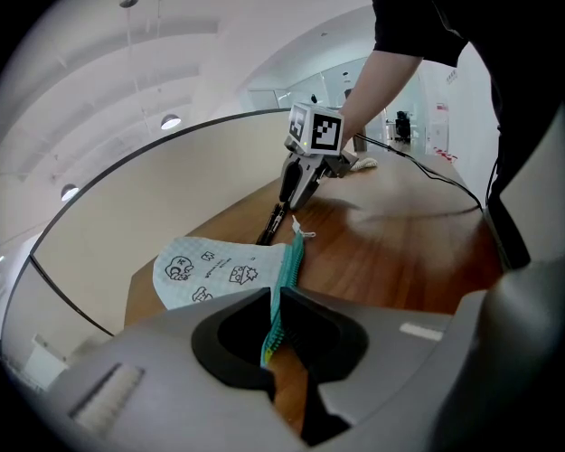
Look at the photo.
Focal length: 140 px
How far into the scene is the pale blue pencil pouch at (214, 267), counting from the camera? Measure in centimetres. 15.5 centimetres.
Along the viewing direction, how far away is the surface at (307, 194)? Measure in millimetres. That's 263 millimetres.
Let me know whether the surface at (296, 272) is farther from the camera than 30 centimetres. no
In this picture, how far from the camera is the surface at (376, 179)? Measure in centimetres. That's 30.7 centimetres.
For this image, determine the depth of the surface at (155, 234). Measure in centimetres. Close to 29.2 centimetres.
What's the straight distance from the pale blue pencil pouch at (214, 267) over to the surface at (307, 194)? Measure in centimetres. Looks like 20.5 centimetres.
